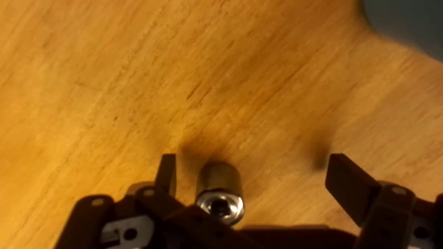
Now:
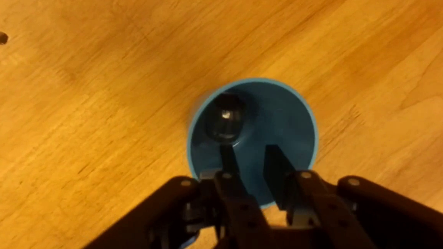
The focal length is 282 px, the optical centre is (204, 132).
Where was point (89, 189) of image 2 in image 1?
[205, 120]
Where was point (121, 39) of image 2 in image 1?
out of view
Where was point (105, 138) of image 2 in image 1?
[221, 38]
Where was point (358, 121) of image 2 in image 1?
out of view
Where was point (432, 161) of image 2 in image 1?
out of view
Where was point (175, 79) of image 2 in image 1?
out of view
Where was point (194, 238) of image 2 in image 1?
on the gripper
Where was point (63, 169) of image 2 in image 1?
[166, 94]
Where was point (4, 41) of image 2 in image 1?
out of view
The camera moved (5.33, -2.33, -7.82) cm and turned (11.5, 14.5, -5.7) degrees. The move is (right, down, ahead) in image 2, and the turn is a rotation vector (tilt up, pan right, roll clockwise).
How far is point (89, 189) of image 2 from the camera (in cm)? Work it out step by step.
In image 1: (205, 120)
Lens distortion: small
Corrected for the turn = (205, 120) rotated by (-11.5, -14.5, 5.7) degrees = (130, 174)
Disparity in x = 130 - 89 = 41 px
Pixels from centre = 130 - 204 = -74 px
Depth = (focal length * move right - pixels from centre * move ahead) / disparity = (282 * 5.33 - (-74) * (-7.82)) / 41 = (1503.06 - 578.68) / 41 = 924.38 / 41 = 22.5 cm
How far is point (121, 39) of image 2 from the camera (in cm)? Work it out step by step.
In image 1: out of view, so can't triangulate
Depth: about 21.0 cm
